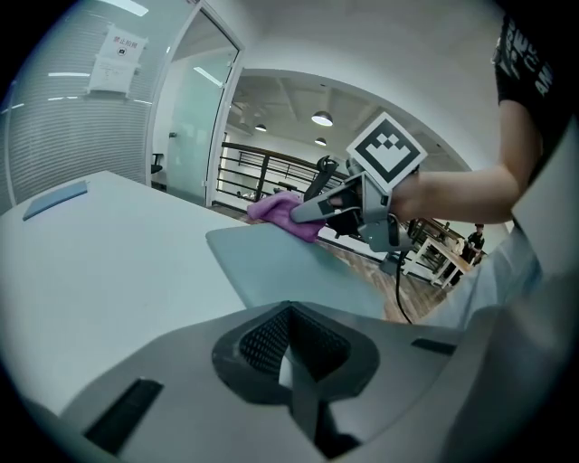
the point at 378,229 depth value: 6.3 inches
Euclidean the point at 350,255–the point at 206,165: 98.0 inches
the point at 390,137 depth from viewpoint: 4.0 inches
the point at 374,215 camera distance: 5.5 inches
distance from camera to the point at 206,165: 66.3 inches
